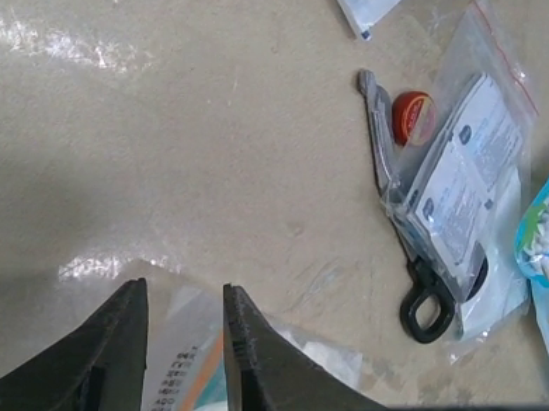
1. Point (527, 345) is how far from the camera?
37.7cm or so.
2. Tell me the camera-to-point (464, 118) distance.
Roughly 27.9cm from the viewpoint.
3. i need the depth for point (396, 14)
Around 25.1cm.
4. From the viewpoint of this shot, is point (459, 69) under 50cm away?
Yes
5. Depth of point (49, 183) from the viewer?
It's about 16.3cm away.
